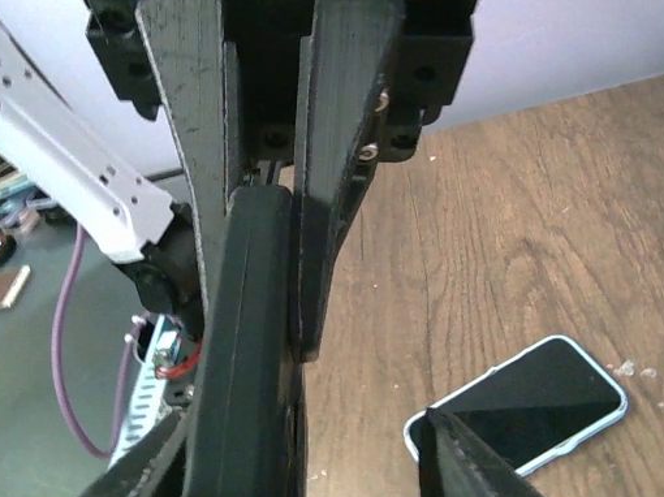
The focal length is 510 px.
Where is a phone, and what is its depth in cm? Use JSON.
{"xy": [539, 403], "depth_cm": 37.4}
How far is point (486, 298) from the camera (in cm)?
46.0
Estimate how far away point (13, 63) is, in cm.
35.1
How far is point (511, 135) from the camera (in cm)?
58.4
